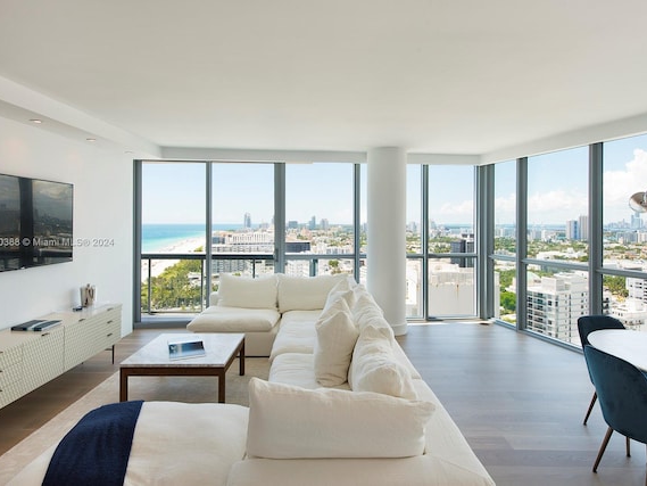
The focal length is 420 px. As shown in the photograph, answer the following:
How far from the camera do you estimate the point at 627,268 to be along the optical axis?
177 inches

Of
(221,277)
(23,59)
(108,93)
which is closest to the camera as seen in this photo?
(23,59)

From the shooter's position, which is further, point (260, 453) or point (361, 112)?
point (361, 112)

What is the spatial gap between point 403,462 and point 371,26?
209 cm

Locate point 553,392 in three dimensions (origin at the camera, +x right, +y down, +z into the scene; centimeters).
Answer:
(208, 135, 375)

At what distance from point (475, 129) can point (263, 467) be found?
167 inches

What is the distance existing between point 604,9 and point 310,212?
472 cm

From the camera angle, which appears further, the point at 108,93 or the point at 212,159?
the point at 212,159

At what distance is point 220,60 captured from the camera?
8.90 ft

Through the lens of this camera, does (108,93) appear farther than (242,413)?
Yes

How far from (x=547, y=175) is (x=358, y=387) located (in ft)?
15.7

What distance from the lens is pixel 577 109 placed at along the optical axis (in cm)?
386

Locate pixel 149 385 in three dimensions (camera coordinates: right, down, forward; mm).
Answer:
(-1616, 1322, 3927)

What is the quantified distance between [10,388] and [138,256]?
131 inches

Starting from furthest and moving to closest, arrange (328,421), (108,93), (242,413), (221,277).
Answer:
1. (221,277)
2. (108,93)
3. (242,413)
4. (328,421)

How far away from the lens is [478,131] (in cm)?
480

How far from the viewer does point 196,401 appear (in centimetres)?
357

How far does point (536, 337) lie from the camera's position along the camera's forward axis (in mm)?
5590

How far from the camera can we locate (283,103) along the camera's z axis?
3.65 metres

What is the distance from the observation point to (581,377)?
4100 mm

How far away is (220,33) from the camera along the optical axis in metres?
2.33

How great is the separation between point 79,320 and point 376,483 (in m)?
3.54

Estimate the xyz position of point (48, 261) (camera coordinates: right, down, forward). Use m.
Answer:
(-2.64, 0.17, 4.08)
